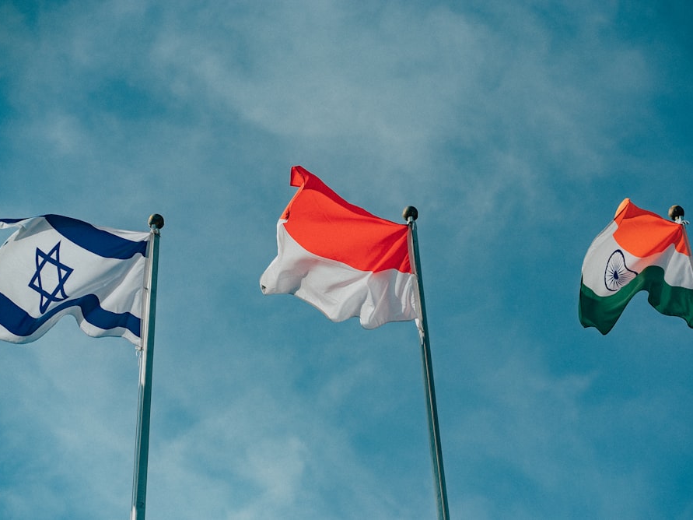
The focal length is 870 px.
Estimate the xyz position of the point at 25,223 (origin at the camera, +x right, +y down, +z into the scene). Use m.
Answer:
(-6.15, -0.69, 16.74)

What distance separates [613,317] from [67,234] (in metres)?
11.2

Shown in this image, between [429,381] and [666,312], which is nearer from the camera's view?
[429,381]

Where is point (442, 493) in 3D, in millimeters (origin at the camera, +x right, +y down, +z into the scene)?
(1532, 3701, 13857)

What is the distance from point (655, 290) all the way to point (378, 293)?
608 cm

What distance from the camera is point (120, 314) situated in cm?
1634

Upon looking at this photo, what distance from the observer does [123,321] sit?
641 inches

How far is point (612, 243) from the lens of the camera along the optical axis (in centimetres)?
1874

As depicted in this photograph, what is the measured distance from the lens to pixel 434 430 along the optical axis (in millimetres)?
14647

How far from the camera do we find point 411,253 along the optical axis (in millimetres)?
17741

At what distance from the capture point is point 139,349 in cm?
1556

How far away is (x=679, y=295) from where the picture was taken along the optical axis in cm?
1833

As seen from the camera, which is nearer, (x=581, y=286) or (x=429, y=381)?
(x=429, y=381)

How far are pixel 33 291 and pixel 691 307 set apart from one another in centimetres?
1309

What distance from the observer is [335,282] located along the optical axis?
685 inches

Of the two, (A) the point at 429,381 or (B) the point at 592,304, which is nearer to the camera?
(A) the point at 429,381

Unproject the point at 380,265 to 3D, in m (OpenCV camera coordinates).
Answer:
(0.69, 0.12, 17.48)

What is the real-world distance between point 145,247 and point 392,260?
4.91 m

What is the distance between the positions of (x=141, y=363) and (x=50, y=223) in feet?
12.8

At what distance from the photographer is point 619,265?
18555 millimetres

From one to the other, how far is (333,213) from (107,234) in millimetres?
4554
